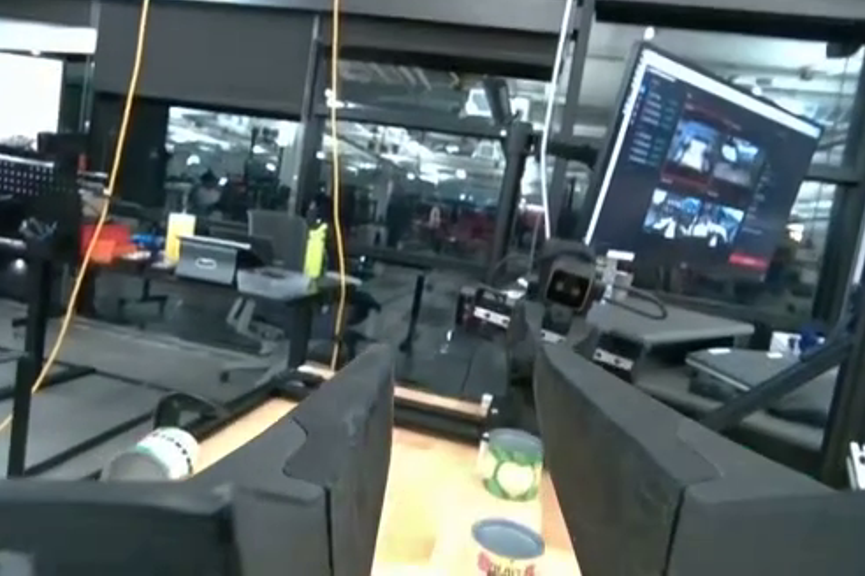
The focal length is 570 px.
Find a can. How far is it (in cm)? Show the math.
Pixel: (160, 460)
Edges: (120, 453), (197, 453)
Apparent size = 197 - 120 = 77 px
True size ≈ 6.4 cm
Depth = focal length × true size / apparent size = 570 × 6.4 / 77 = 47.4 cm
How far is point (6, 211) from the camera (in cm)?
223.0
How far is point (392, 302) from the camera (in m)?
3.71
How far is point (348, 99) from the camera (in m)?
3.57
